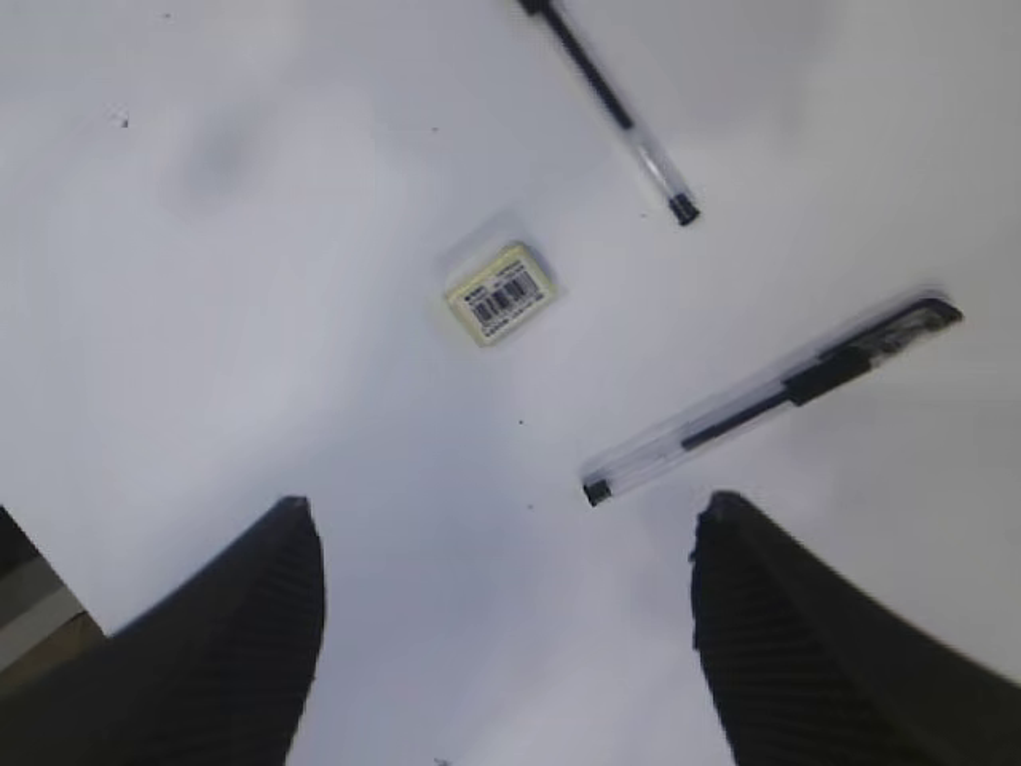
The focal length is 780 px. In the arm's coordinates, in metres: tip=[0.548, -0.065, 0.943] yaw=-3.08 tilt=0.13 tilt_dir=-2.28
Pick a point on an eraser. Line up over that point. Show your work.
Eraser: pixel (503, 292)
Going straight down, the gripper lands at: (457, 290)
Error right in the image ≈ 0.015 m
Error up in the image ≈ -0.001 m
Image right, in the arm's axes = (cos(yaw), sin(yaw)) = (cos(-3.08), sin(-3.08)) = (-0.998, -0.062)
Image up, in the arm's axes = (-sin(yaw), cos(yaw)) = (0.062, -0.998)
Move = error right × image right + error up × image up = 0.015 × (-0.998, -0.062) + (-0.001) × (0.062, -0.998) = (-0.015, 0.000) m
New position = tip + move = (0.548, -0.065) + (-0.015, 0.000) = (0.533, -0.065) m
Distance to move = √((-0.015)² + 0.000²) = 0.015 m
Lined up already (within 0.02 m)? 0.015 < 0.02, so yes
